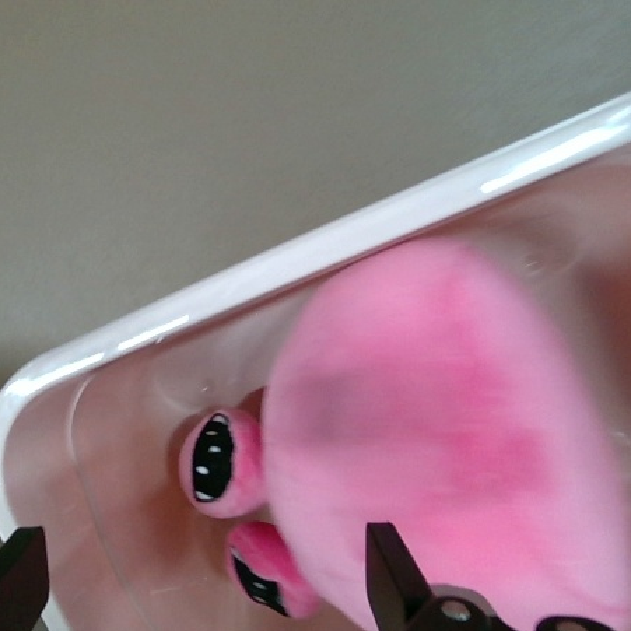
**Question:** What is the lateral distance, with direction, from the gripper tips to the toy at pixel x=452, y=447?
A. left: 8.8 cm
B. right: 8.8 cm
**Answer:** B

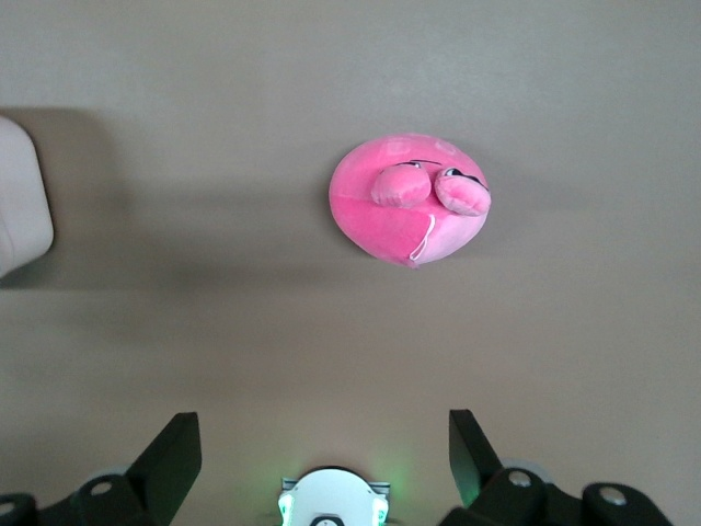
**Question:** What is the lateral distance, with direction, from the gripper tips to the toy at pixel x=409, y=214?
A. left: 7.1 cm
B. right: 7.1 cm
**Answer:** B

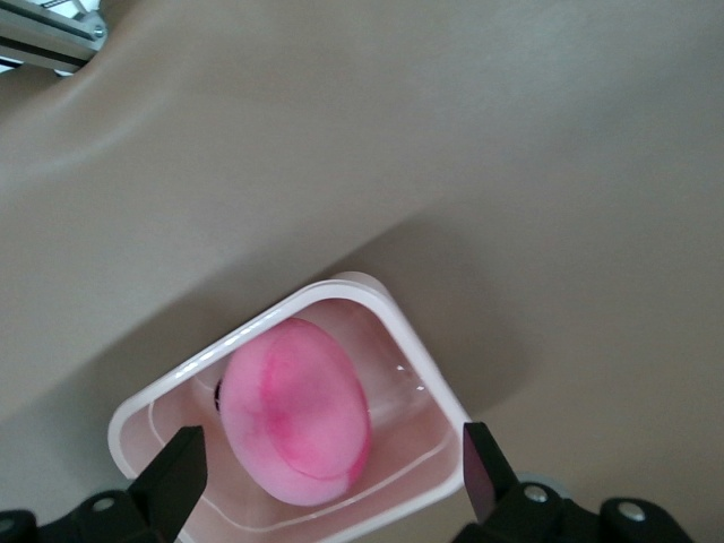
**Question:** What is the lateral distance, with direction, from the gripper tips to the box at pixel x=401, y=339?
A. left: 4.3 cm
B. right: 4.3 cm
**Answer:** B

